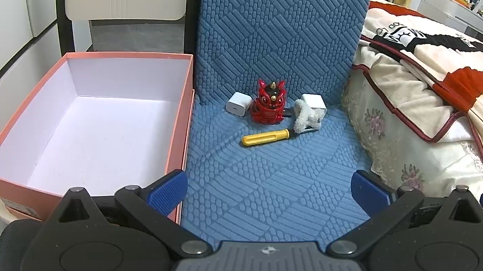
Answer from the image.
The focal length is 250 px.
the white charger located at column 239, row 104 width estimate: 4.5 cm
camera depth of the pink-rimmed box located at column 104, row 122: 44.0 cm
